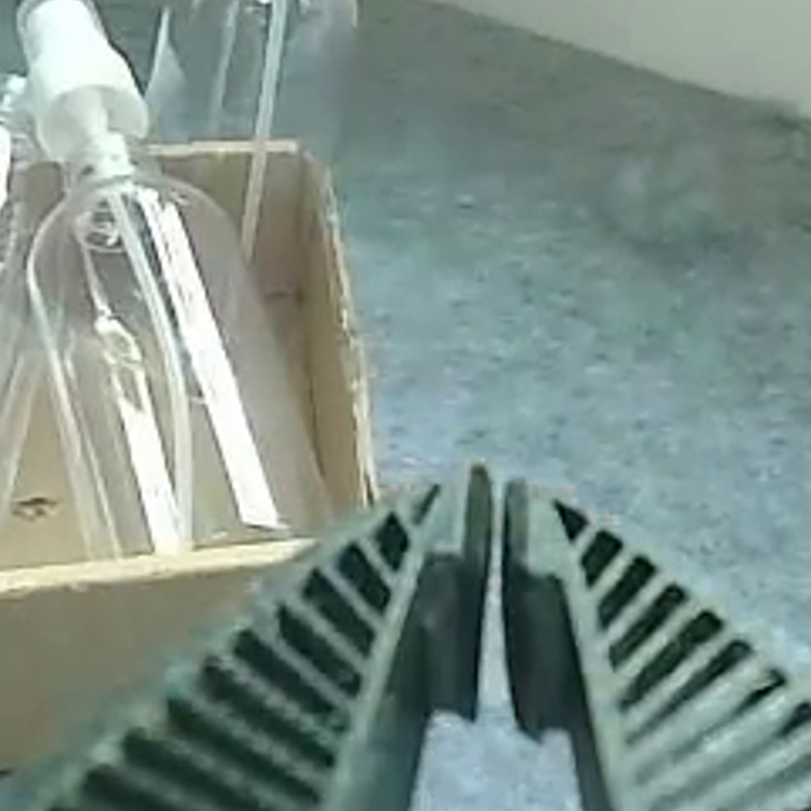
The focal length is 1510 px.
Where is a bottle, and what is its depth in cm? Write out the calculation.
Position in the image: (176, 408)
Edge pixels: (33, 296), (235, 245)
Size in pixels = sqrt((235 - 33)^2 + (296 - 245)^2) = 208 px
Real size: about 4.2 cm
Distance = focal length * real size / size in pixels = 1510 * 4.2 / 208 = 30.5 cm
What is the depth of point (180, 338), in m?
0.284
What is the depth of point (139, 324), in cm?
29.3
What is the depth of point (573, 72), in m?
0.516
